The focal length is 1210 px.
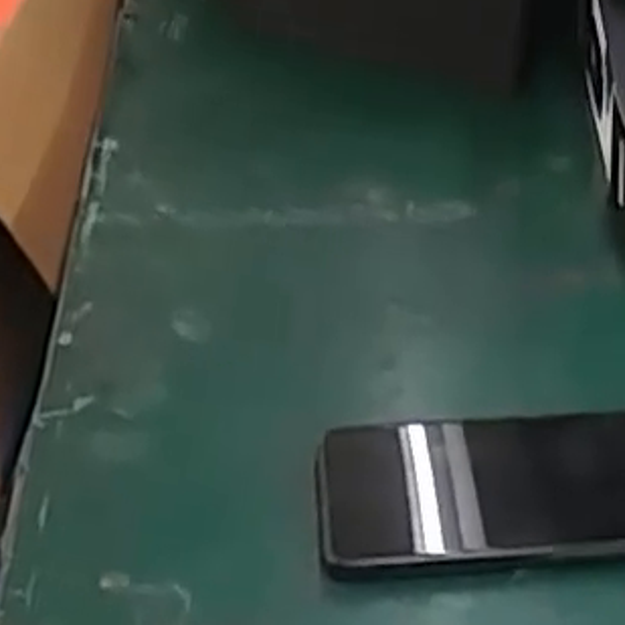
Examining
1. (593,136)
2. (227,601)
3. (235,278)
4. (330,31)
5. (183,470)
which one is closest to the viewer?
(227,601)

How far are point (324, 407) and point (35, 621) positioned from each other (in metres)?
0.158

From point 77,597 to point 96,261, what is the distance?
21.4 centimetres

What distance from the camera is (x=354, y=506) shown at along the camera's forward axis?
20.92 inches

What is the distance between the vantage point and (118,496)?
0.553 m

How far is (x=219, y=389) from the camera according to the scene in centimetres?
59.9

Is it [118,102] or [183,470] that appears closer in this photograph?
[183,470]

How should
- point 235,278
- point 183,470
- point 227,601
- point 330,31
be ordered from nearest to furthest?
point 227,601
point 183,470
point 235,278
point 330,31

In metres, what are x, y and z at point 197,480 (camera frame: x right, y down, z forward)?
(-0.051, 0.074, 0.559)

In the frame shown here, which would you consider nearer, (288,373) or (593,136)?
(288,373)

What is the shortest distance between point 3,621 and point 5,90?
0.576 m

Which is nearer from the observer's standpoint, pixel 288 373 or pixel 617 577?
pixel 617 577

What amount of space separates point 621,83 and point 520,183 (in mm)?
93

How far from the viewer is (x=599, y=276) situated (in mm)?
670

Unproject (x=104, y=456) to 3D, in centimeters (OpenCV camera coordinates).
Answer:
(-9.4, 6.4, 57.1)

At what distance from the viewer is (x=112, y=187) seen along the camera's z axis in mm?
739

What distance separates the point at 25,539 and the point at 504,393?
0.226m

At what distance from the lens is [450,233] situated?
699 millimetres

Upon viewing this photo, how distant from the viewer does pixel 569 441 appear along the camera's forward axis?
1.851 ft

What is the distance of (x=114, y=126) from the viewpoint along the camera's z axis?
79.2 centimetres

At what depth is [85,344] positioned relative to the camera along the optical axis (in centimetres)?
62.6

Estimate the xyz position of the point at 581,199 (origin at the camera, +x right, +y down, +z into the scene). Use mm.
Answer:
(165, -69, 730)

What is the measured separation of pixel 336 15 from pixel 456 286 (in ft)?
0.935
